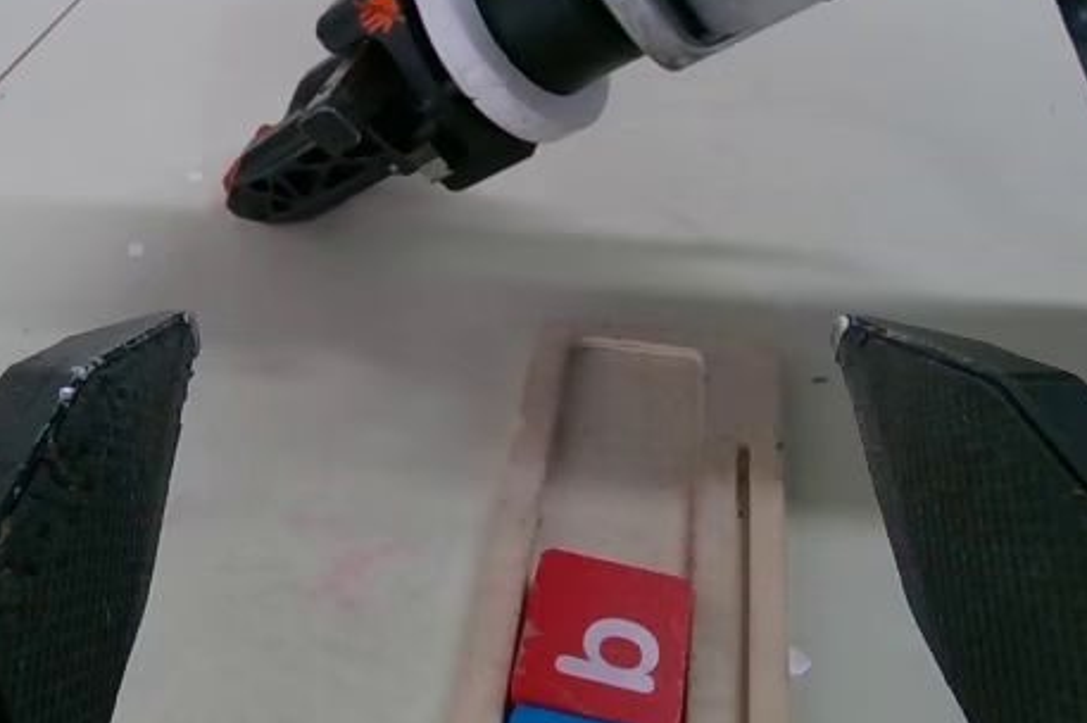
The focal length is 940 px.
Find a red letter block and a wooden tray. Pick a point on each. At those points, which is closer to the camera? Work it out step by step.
Red letter block: at (602, 652), depth ≈ 18.0 cm
Wooden tray: at (645, 460), depth ≈ 21.5 cm
Comparison: 18.0 < 21.5
Closer to the camera: red letter block
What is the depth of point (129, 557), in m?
0.081
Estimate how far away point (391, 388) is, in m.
0.235
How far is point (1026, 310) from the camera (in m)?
0.242
